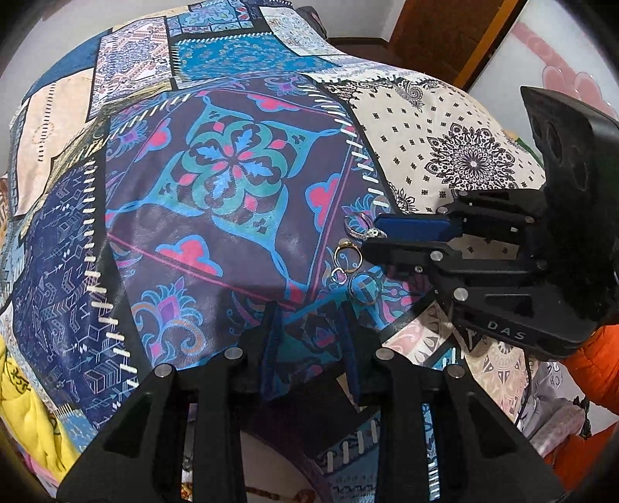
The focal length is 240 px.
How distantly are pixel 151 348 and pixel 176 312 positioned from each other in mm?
26

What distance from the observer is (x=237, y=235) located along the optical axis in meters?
0.13

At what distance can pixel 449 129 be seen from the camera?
0.20m

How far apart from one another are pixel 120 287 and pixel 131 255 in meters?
0.02

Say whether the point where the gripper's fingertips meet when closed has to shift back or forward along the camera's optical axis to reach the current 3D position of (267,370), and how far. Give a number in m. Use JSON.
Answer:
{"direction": "back", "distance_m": 0.052}

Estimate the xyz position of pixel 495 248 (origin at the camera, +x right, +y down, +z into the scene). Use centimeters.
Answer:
(16.1, 0.0, 16.1)

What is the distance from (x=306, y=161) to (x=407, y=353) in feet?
0.46

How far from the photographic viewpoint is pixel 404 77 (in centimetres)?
23.3

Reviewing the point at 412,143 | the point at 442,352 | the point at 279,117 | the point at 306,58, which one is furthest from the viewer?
the point at 306,58

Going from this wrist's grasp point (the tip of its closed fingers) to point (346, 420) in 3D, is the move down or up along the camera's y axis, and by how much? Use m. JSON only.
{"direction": "down", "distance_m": 0.058}

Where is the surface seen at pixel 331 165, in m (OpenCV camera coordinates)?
(0.014, -0.058, 0.158)

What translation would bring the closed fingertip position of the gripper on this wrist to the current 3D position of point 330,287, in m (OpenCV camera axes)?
(0.012, -0.013, 0.007)

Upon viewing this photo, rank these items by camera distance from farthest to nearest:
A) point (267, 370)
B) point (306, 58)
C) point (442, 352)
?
point (306, 58)
point (442, 352)
point (267, 370)

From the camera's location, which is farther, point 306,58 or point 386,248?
point 306,58

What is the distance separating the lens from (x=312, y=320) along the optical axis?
12.7 cm

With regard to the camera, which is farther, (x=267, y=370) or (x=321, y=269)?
(x=321, y=269)

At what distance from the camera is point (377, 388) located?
6.6 centimetres

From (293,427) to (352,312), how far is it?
7.0cm

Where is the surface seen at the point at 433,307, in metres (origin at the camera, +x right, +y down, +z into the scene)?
(0.081, 0.039, 0.140)

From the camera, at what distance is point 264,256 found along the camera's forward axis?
0.13 m

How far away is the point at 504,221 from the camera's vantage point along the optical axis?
0.11 meters

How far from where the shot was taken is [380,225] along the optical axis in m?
0.16

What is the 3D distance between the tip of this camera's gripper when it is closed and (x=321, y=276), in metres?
0.02

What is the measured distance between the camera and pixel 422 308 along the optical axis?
0.14 m

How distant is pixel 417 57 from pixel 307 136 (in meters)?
1.99

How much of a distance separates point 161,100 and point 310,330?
0.22m

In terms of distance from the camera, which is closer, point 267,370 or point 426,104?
point 267,370
